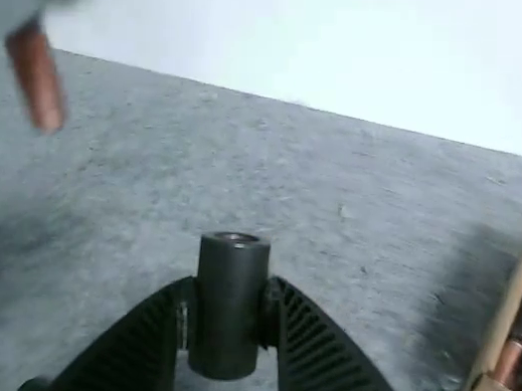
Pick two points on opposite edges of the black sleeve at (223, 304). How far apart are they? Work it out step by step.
True size ≈ 1.7 cm
Opposite edges: (196, 301), (260, 310)
Size in pixels = √((260 - 196)² + (310 - 301)²) = 65 px
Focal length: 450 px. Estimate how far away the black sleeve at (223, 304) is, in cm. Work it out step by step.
Distance = focal length · true size / size in pixels = 450 · 1.7 / 65 = 11.8 cm
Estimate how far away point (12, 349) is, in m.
0.236
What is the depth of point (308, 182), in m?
0.370
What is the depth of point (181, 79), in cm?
53.3
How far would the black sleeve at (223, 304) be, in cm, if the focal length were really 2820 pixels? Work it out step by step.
Distance = focal length · true size / size in pixels = 2820 · 1.7 / 65 = 73.8 cm
